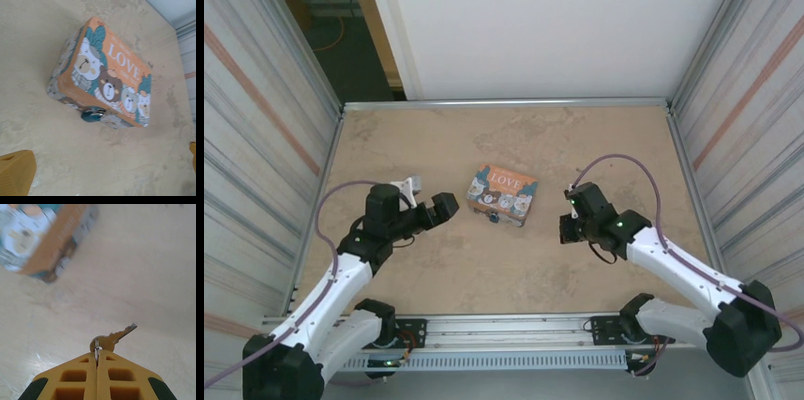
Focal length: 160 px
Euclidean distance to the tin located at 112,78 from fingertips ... 6.5 inches
